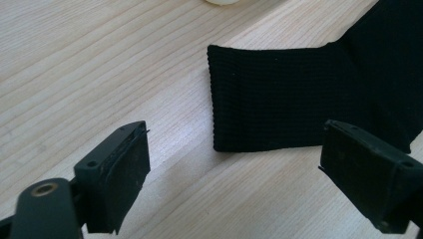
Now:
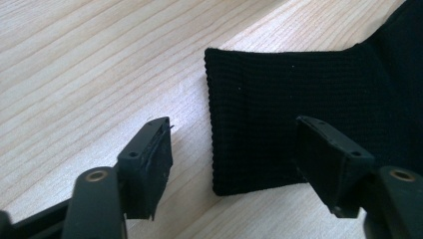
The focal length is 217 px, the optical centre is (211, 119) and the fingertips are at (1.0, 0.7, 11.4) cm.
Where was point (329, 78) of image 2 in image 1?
[306, 68]
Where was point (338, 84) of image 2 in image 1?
[314, 73]
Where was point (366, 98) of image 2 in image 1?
[337, 83]
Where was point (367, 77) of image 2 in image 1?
[337, 67]
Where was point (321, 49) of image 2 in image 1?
[301, 47]
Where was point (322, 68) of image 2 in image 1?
[301, 61]
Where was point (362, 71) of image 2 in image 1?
[333, 63]
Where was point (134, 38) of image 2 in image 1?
[153, 40]
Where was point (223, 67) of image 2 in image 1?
[222, 60]
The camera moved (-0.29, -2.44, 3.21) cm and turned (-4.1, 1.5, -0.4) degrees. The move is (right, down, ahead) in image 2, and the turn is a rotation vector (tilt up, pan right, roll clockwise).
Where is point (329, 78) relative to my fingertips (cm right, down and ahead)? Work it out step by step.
Match in image 1: (306, 68)
Lens distortion: small
Without the rotation = (306, 68) rotated by (4.1, -1.5, 0.4) degrees = (301, 53)
Shift in x = 301 − 329 = -28 px
Pixels from centre = 301 − 211 = 90 px
Depth = (focal length × move right − pixels from centre × move ahead) / shift = (217 × (-0.29) − 90 × 3.21) / (-28) = (-62.93 − 288.9) / (-28) = -351.83 / (-28) = 12.6 cm
Right of the camera = (x − centre x) × depth / focal length = (329 − 211) × 12.6 / 217 = 6.9 cm
Down from the camera = (y − centre y) × depth / focal length = (78 − 119) × 12.6 / 217 = -2.4 cm
Offset = (right, down, depth) − fingertips = (6.9, -2.4, 12.6) − (1.0, 0.7, 11.4) = (5.9, -3.1, 1.2) cm
Would closing now pinch that exact spot? no
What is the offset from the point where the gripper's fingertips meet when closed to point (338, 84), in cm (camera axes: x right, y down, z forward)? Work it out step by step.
Match in image 1: (314, 73)
Lens distortion: small
Without the rotation = (314, 73) rotated by (4.1, -1.5, 0.4) degrees = (309, 58)
Shift in x = 309 − 338 = -29 px
Pixels from centre = 309 − 211 = 98 px
Depth = (focal length × move right − pixels from centre × move ahead) / shift = (217 × (-0.29) − 98 × 3.21) / (-29) = (-62.93 − 314.58) / (-29) = -377.51 / (-29) = 13.0 cm
Right of the camera = (x − centre x) × depth / focal length = (338 − 211) × 13.0 / 217 = 7.6 cm
Down from the camera = (y − centre y) × depth / focal length = (84 − 119) × 13.0 / 217 = -2.1 cm
Offset = (right, down, depth) − fingertips = (7.6, -2.1, 13.0) − (1.0, 0.7, 11.4) = (6.6, -2.8, 1.6) cm
Would closing now pinch that exact spot? no
